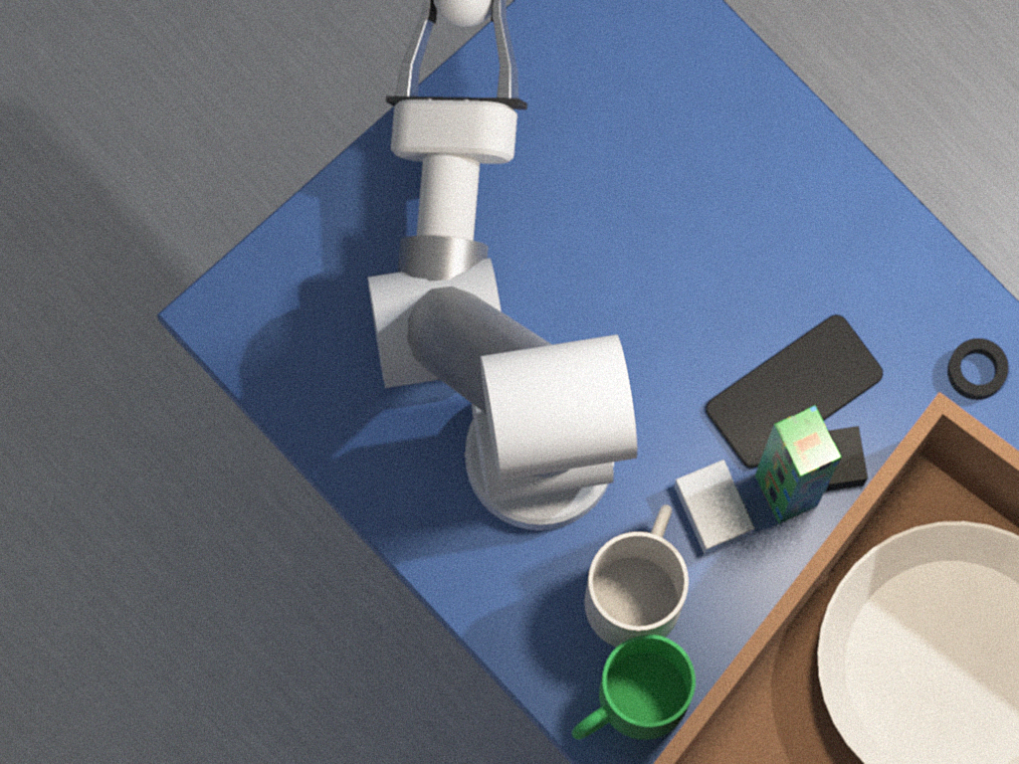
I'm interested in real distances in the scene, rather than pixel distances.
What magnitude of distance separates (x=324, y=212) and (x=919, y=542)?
23.46 inches

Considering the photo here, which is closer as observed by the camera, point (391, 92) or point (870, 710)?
point (870, 710)

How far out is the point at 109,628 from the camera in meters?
4.090

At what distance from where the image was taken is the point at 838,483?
11.035 ft

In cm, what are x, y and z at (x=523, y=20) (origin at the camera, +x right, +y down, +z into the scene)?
(1.3, -32.2, 348.1)

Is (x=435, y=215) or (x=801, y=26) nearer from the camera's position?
(x=435, y=215)

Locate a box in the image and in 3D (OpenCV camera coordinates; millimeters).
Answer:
[713, 506], at (176, 107, 3358)

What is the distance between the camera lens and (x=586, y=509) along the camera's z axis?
3.359m

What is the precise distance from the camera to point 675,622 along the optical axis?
332.8 centimetres

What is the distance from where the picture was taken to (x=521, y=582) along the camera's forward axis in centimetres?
337.0

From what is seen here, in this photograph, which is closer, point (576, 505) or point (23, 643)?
point (576, 505)

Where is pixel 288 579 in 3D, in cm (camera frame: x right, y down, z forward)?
(-23.2, 20.7, 410.4)

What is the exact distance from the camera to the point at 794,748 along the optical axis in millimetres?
3339

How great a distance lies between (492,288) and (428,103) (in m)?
0.174

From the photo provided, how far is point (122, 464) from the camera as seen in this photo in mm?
4129

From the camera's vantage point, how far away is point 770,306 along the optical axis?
11.243 ft

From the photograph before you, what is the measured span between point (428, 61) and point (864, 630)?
1109mm

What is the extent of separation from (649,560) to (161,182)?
1.031 metres
